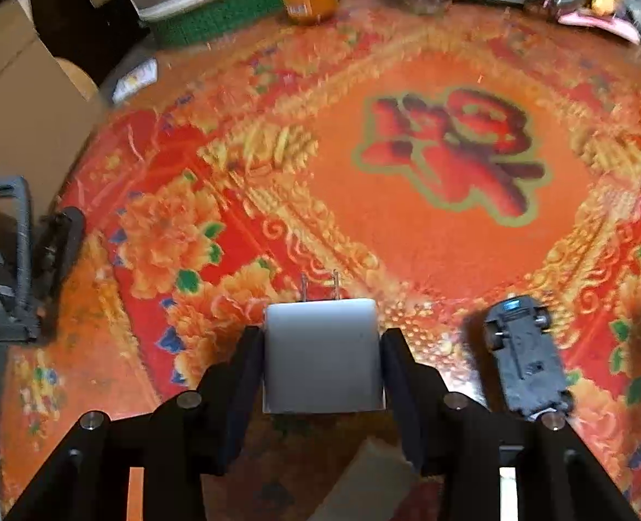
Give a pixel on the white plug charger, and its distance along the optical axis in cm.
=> (x=322, y=355), 11 cm
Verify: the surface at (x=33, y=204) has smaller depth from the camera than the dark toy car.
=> no
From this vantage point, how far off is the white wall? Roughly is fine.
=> not in view
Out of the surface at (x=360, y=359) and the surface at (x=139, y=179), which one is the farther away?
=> the surface at (x=139, y=179)
